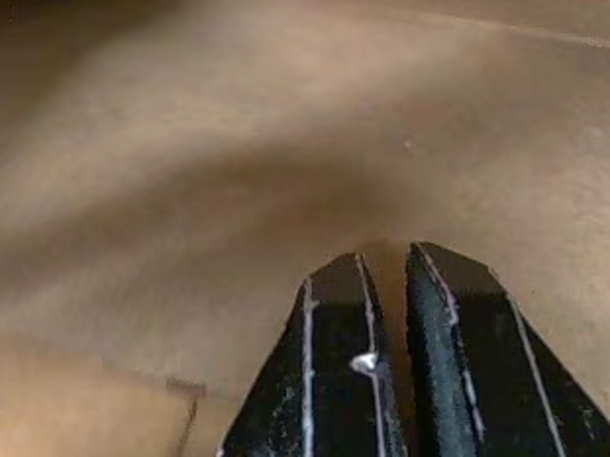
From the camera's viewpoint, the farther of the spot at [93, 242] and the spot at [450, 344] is the spot at [93, 242].
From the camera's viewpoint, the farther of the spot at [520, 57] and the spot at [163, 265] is the spot at [520, 57].
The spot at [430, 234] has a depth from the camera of 4.2 inches.
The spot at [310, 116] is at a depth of 4.3 inches.
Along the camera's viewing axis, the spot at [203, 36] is 4.4 inches out.
